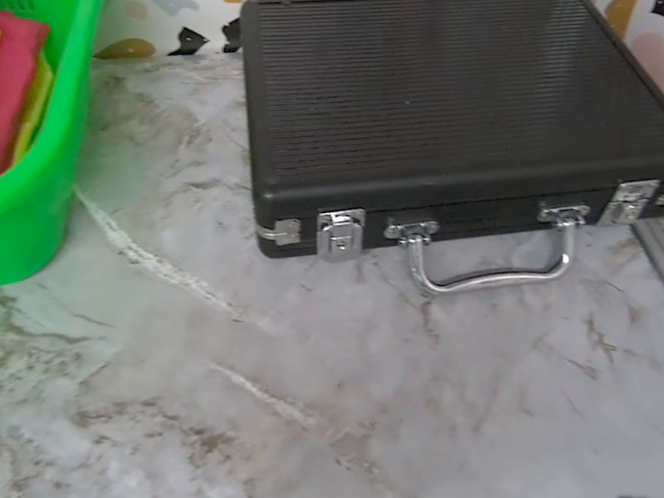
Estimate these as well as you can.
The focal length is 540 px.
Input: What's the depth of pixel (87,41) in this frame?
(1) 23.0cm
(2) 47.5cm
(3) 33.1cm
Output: (3)
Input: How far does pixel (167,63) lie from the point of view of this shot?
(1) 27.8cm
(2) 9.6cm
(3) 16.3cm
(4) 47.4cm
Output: (4)
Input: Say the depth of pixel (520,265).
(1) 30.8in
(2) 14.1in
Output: (2)
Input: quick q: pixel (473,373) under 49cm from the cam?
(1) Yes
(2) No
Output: (1)
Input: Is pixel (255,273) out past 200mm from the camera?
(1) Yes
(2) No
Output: (1)
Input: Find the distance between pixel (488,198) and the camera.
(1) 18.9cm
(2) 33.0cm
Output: (2)
